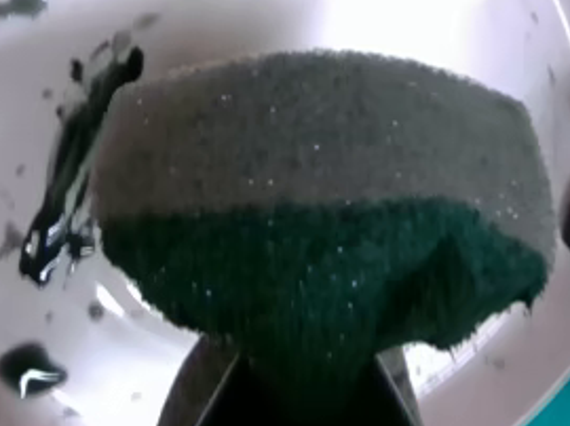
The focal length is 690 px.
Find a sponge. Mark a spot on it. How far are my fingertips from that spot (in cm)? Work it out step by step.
Where the fingertips would meet: pixel (297, 364), depth ≈ 9.5 cm
Sponge: pixel (324, 214), depth ≈ 7.1 cm
Forward = object depth − fingertip depth = 7.1 − 9.5 = -2.4 cm
Right of the fingertips ≈ 0.3 cm
Down from the fingertips ≈ -2.4 cm
Straight-line distance = √(forward² + right² + down²) = √((-2.4)² + 0.3² + (-2.4)²) = 3.4 cm
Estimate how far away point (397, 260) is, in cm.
7.4
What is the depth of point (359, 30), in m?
0.161
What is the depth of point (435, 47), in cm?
16.7
